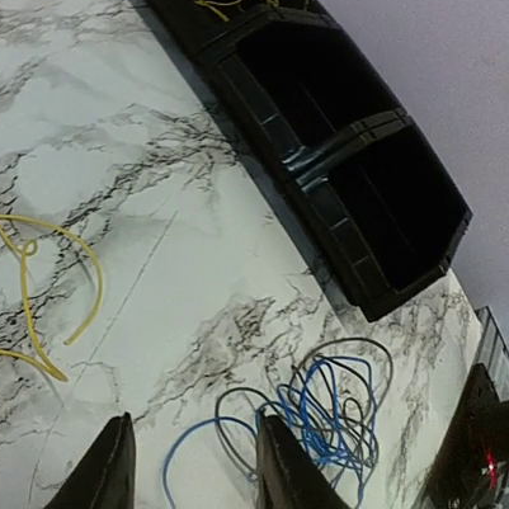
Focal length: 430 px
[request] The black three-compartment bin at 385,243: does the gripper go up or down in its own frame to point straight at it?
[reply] down
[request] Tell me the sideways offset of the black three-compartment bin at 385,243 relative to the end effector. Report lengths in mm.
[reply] 187 millimeters right
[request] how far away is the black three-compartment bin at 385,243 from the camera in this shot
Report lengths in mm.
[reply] 390 millimeters
